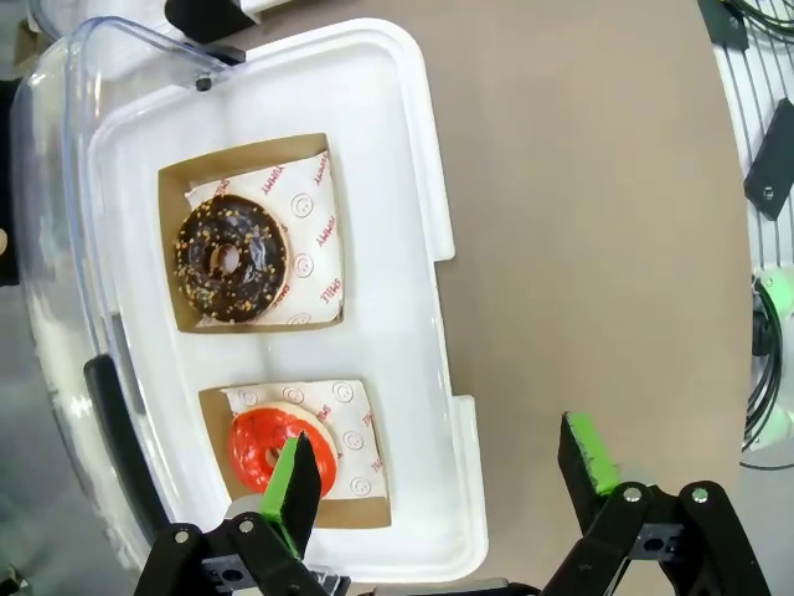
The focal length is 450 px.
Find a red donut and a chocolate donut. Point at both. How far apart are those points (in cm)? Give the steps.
Red donut: pixel (261, 433), depth ≈ 32.9 cm
Chocolate donut: pixel (227, 224), depth ≈ 30.5 cm
Gap across the image ≈ 15.9 cm
Depth gap = 32.9 - 30.5 = 2.4 cm
Straight-line distance = sqrt(gap across the image^2 + depth gap^2) = sqrt(15.9^2 + 2.4^2) = 16.1 cm
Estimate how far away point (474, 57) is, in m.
0.290
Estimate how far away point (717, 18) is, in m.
0.349
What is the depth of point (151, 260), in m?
0.350
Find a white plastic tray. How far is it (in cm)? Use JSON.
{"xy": [349, 81], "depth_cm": 29.5}
